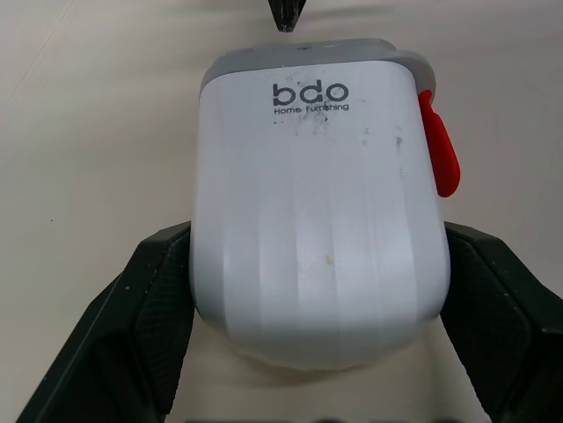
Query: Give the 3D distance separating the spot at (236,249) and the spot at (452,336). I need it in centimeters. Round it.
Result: about 5 cm
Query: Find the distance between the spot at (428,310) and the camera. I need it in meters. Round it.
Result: about 0.07 m
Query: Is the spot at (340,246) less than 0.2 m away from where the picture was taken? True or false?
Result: true
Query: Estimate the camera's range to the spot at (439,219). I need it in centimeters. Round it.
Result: about 8 cm
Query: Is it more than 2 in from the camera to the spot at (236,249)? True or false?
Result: true
